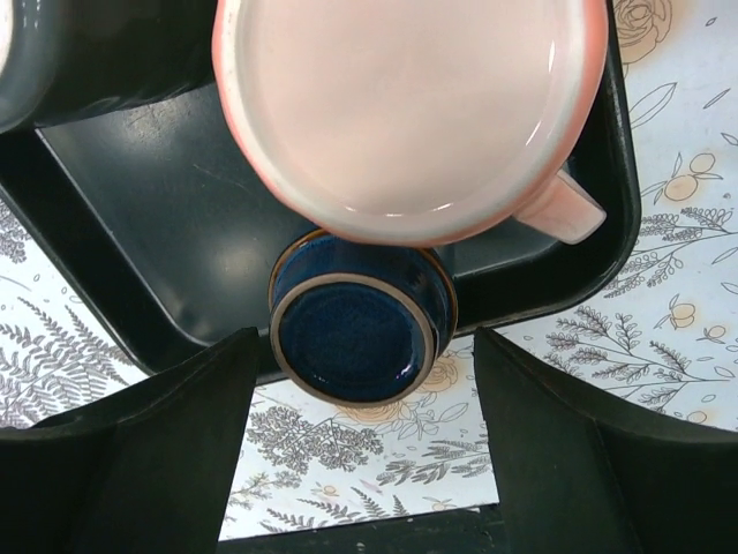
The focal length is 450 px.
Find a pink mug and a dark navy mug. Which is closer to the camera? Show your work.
Pink mug: at (408, 124), depth ≈ 9.3 cm
Dark navy mug: at (364, 314), depth ≈ 13.1 cm
Depths: 9.3 < 13.1
Closer: pink mug
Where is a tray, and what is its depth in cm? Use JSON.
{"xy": [144, 202], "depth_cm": 21.1}
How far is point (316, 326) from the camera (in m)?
0.14
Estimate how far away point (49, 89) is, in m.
0.11
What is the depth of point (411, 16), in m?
0.08
